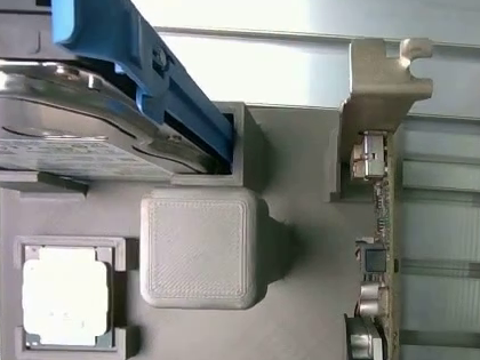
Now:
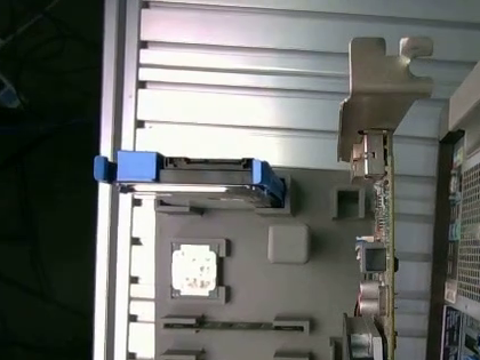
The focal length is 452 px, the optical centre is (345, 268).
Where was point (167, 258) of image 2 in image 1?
[15, 276]
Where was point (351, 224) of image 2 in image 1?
[361, 209]
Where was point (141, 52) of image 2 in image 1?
out of view
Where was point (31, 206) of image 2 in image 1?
out of view
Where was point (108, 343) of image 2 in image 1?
out of view
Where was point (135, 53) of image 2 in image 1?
out of view
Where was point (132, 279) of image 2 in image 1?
out of view
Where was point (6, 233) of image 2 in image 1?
out of view
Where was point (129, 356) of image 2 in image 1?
out of view
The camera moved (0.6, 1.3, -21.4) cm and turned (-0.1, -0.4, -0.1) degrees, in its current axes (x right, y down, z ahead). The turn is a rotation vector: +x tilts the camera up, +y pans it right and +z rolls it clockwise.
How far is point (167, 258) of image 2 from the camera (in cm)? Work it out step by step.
In image 1: (15, 276)
Lens distortion: small
Without the rotation = (15, 276) rotated by (0.1, 0.4, 0.1) degrees = (20, 275)
Disparity in x = 20 - 167 = -147 px
Pixels from centre = 20 - 345 = -325 px
Depth = (focal length × move right - pixels from centre × move ahead) / disparity = (452 × 0.6 - (-325) × (-21.4)) / (-147) = (271.2 - 6955) / (-147) = -6683.8 / (-147) = 45.5 cm
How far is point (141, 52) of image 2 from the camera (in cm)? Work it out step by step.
In image 1: out of view, so can't triangulate
Depth by eye ≈ 45.7 cm
